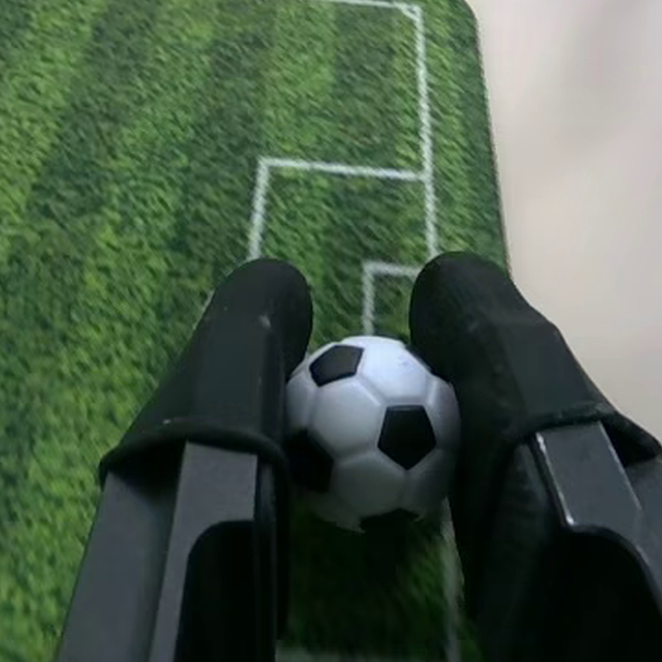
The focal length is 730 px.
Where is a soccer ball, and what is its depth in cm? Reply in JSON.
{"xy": [370, 413], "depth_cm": 7.6}
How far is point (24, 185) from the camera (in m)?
0.13
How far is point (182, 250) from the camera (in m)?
0.12
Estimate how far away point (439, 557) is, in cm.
9.1
